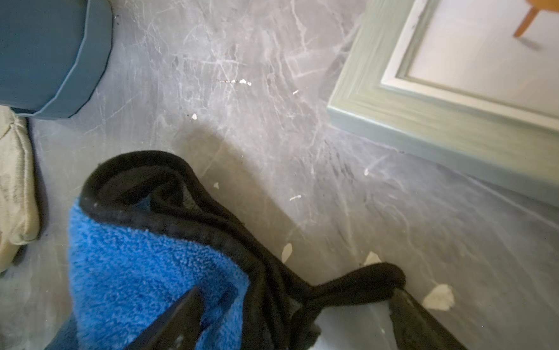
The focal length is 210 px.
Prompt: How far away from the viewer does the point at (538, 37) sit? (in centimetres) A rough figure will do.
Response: Roughly 8 cm.

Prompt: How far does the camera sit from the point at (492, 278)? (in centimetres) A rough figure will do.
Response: Close to 8 cm.

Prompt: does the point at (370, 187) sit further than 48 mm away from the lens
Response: Yes

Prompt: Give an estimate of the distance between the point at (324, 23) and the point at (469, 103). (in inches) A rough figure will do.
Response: About 3 in.

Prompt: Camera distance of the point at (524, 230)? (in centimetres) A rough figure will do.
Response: Roughly 8 cm.

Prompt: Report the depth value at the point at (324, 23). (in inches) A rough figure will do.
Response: It's 5 in away.

